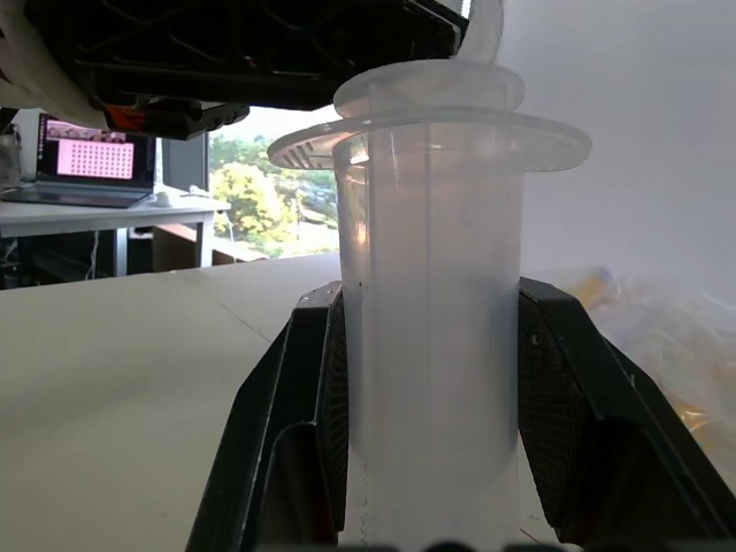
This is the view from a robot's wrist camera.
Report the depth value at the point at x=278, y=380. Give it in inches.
About 3 inches.
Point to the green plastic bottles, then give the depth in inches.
This photo doesn't show any green plastic bottles.
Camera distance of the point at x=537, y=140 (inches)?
About 3 inches.
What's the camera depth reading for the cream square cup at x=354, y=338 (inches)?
I'd need a view that shows the cream square cup, and this one doesn't.
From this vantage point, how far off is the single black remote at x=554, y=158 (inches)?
This image doesn't seem to have a single black remote in it.
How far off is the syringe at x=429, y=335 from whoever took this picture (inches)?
About 3 inches.
